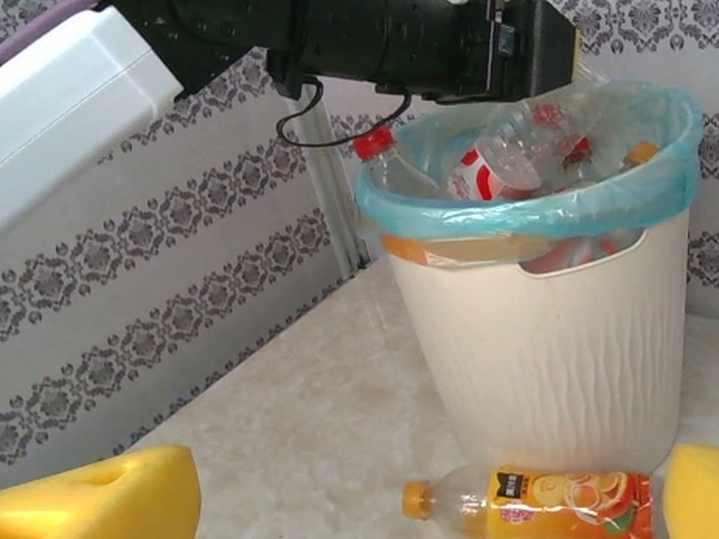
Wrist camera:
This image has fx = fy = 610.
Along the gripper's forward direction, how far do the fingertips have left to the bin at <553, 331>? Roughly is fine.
The along-axis distance from the fingertips to the bin at <553, 331> works out to 12 inches.
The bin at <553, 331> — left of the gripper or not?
Nope
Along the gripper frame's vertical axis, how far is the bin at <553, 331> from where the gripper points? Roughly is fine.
The TCP, moving up or down in the gripper's frame to center on the bin at <553, 331>, needs to go 7 inches down.
